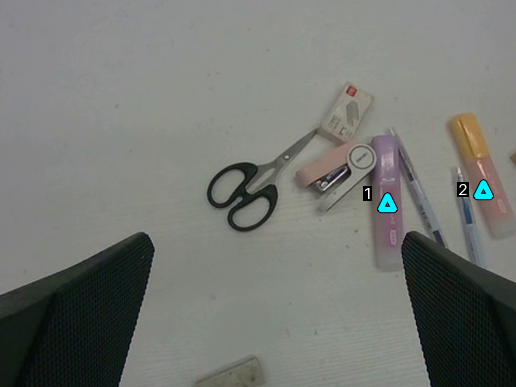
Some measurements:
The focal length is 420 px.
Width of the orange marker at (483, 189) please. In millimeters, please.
25 mm
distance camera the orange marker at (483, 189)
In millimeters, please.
378 mm
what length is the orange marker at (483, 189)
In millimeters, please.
119 mm
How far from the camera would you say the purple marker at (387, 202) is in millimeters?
362 mm
